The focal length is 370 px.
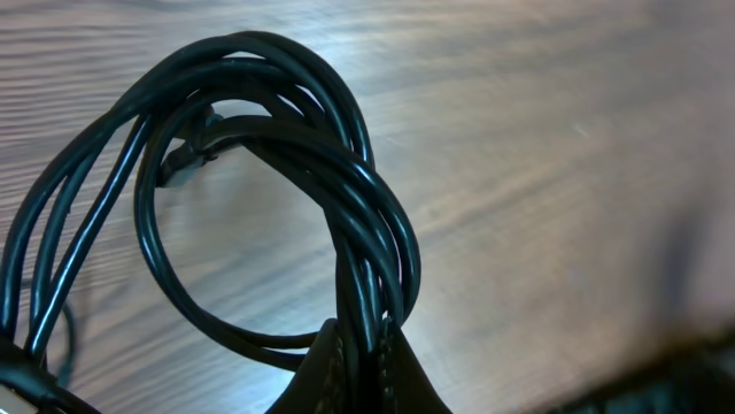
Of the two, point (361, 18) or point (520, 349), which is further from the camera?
point (520, 349)

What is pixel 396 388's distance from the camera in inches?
2.43

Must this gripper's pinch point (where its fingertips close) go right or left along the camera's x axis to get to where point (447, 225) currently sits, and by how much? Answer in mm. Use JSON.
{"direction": "right", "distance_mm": 59}

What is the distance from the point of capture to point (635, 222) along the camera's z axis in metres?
0.321

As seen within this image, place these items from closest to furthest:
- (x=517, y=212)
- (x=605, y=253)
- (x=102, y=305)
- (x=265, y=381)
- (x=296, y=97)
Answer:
(x=296, y=97) < (x=102, y=305) < (x=265, y=381) < (x=517, y=212) < (x=605, y=253)

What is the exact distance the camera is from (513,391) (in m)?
0.310

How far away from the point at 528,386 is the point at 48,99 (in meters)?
0.392

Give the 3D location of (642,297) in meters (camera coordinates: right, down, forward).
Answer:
(0.248, 0.081, 0.334)

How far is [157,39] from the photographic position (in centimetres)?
21.3

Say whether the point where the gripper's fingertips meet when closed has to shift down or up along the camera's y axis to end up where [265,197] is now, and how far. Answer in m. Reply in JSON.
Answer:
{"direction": "up", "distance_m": 0.040}

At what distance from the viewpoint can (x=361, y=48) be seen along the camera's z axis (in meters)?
0.243

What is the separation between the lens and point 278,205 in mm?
242

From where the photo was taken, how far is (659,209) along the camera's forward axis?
0.326 m

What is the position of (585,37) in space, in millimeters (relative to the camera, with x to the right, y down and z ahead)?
(167, -131, 285)

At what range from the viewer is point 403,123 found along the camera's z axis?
0.257m

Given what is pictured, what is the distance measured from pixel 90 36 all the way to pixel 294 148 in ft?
0.646

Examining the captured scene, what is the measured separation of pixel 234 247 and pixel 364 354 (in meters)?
0.179

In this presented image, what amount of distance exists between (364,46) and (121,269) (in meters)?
0.205

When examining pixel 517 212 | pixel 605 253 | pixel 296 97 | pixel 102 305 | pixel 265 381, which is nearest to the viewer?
pixel 296 97

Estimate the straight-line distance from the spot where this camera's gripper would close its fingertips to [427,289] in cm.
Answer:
19.0

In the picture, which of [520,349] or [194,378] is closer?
[194,378]

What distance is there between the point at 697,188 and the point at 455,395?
28.6cm

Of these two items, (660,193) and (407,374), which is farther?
(660,193)

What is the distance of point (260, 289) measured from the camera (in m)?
0.246

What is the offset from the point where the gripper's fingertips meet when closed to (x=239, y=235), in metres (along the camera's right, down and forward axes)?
(-0.081, -0.016, 0.143)

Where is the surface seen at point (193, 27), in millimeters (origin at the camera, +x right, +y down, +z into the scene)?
(-102, -106, 217)

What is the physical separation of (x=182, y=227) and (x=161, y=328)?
0.066 metres
